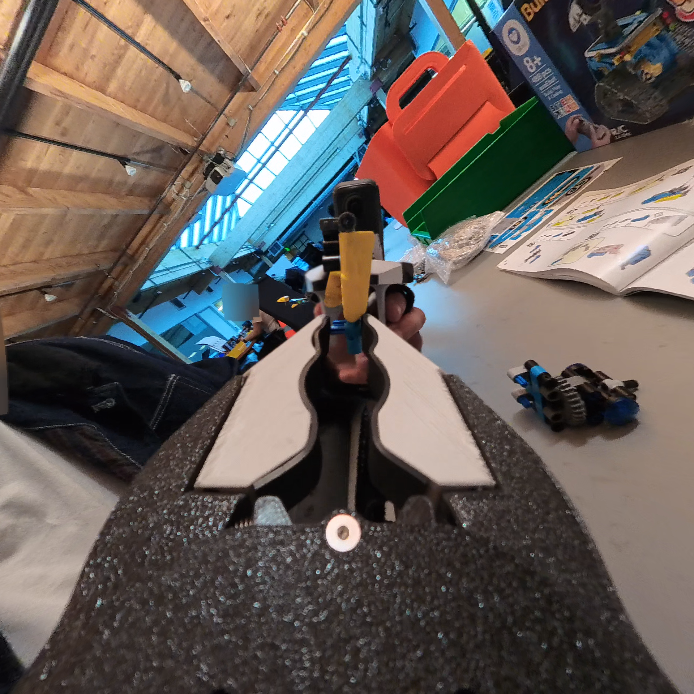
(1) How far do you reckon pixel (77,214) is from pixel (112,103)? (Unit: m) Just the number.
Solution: 1.49
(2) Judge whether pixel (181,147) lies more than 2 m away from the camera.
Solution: yes
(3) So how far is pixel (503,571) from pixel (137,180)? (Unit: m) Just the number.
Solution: 5.60
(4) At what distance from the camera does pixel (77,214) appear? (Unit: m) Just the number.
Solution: 3.69
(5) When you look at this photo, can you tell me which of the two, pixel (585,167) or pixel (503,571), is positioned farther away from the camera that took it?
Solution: pixel (585,167)
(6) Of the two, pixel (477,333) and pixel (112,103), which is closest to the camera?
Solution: pixel (477,333)
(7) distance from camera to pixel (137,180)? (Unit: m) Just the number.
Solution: 4.13
